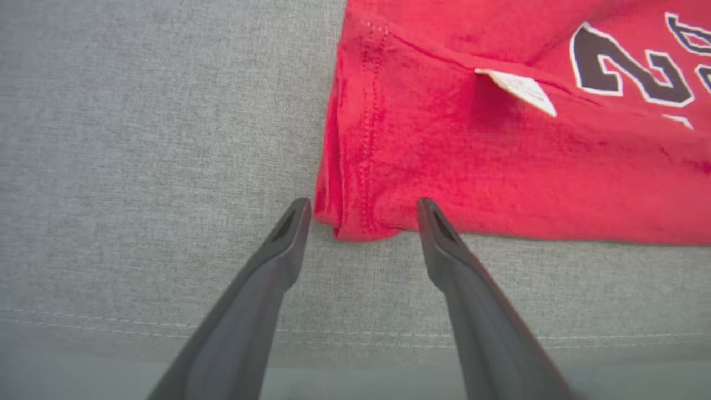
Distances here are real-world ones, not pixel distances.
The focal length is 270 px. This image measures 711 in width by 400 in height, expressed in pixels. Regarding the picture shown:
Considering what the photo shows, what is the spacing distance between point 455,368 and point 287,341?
0.087 metres

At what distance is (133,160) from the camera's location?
12.2cm

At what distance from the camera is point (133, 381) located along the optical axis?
0.117 m

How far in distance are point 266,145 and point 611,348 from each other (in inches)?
8.52

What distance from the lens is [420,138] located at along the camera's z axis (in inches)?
4.97

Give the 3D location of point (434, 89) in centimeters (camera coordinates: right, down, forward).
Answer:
(3.6, -4.6, 12.2)

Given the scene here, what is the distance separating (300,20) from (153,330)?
167 mm

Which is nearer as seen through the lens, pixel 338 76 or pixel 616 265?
pixel 338 76

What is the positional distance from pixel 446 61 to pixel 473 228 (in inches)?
3.10

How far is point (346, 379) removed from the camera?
13.4 cm

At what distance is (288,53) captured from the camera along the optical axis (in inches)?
5.36

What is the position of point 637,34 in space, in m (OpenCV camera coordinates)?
(0.177, -0.099, 0.157)

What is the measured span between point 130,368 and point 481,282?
15.4 cm

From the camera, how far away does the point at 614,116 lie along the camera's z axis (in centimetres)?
13.2

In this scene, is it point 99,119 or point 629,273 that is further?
point 629,273

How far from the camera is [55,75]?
125 mm

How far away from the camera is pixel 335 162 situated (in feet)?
0.376

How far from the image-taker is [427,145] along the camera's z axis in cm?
12.7

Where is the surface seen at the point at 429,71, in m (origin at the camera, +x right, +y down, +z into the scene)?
(0.033, -0.053, 0.119)

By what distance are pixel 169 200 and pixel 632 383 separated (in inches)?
10.59
